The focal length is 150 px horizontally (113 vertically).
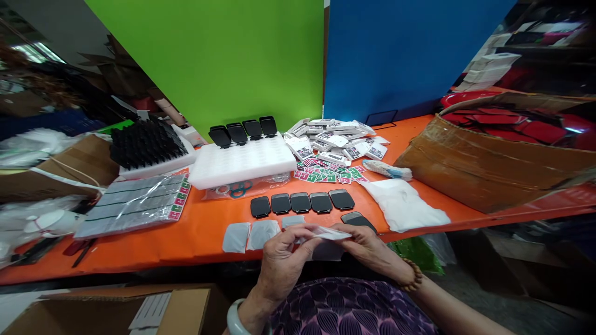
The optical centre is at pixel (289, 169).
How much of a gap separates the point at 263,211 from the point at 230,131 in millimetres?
405

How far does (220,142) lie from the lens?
0.581 metres

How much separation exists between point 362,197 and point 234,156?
46.4 cm

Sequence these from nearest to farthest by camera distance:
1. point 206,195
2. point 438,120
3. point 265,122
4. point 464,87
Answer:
point 438,120 → point 206,195 → point 265,122 → point 464,87

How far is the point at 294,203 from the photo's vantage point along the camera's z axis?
0.453 meters

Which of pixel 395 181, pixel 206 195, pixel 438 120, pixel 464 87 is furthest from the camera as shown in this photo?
pixel 464 87

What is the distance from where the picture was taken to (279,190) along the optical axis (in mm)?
503

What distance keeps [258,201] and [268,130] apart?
37.5cm

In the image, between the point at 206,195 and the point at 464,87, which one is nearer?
the point at 206,195

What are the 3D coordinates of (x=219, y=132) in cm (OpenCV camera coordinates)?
(-26.3, -18.3, 55.7)

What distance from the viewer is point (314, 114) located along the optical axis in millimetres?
652

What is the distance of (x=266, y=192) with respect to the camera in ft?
1.653

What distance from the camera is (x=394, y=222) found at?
1.166ft

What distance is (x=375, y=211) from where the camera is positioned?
404 mm

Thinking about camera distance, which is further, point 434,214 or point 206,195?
point 206,195

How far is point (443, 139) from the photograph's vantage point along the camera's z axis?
0.335 meters

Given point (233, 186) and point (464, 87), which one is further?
point (464, 87)

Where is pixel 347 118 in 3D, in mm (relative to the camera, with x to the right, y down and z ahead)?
(268, -315, 686)

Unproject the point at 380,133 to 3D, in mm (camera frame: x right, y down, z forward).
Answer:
(559, -295, 906)

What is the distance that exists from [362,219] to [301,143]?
384mm

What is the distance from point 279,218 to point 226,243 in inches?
6.10

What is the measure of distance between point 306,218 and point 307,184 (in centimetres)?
14.9

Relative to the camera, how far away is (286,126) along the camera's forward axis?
675mm
